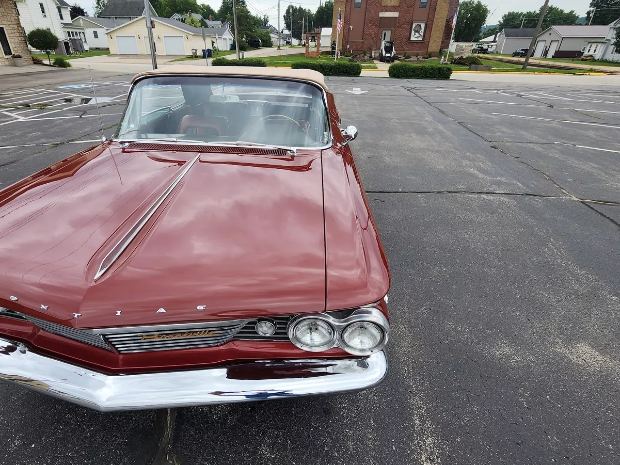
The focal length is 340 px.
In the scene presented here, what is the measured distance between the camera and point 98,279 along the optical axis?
1.30 metres

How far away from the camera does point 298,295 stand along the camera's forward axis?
4.44ft

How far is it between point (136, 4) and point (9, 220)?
74.7 metres

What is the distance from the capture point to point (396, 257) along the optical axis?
11.2ft

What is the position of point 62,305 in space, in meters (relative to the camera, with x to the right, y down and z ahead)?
(-0.97, 0.28, 1.22)

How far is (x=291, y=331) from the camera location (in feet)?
4.74

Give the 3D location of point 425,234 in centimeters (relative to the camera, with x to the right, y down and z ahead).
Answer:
(125, 2, 390)

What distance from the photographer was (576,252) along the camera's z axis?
375cm

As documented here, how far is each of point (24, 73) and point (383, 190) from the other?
2469cm

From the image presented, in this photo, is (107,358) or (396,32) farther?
(396,32)

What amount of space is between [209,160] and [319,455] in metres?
1.89

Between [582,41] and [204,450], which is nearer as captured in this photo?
[204,450]

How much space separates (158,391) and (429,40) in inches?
1689

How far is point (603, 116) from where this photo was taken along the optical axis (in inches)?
434

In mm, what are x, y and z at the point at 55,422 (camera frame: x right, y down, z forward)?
(-1367, 1019, 1676)

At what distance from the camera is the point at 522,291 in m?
3.10

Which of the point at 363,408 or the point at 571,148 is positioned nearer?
the point at 363,408

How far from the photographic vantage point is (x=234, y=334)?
1.44 meters

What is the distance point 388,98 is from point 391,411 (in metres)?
13.0

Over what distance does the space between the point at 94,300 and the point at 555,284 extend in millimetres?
3592

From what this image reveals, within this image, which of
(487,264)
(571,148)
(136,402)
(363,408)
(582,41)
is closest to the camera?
(136,402)

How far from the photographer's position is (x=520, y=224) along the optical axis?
4251mm

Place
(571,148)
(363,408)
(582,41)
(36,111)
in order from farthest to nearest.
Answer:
(582,41), (36,111), (571,148), (363,408)
